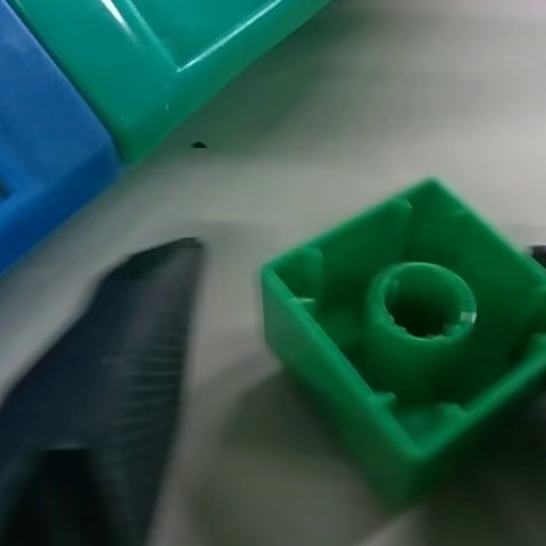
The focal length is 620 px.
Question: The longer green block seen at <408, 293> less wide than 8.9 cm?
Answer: yes

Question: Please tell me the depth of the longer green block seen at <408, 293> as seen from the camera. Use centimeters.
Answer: 9.3

